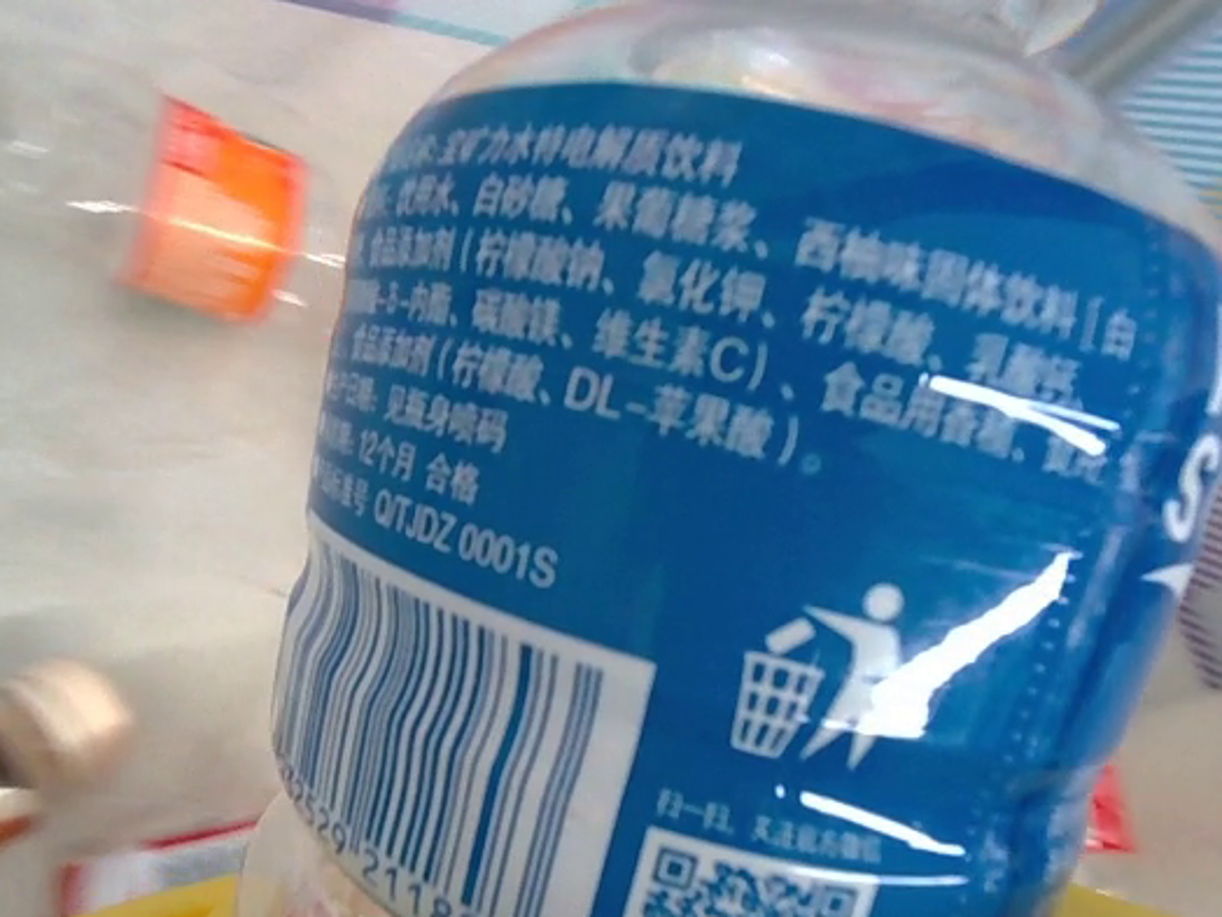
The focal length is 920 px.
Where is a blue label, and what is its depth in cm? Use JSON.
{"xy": [773, 456], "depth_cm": 5.4}
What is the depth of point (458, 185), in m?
0.064
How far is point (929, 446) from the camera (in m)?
0.054
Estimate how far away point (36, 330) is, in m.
0.282
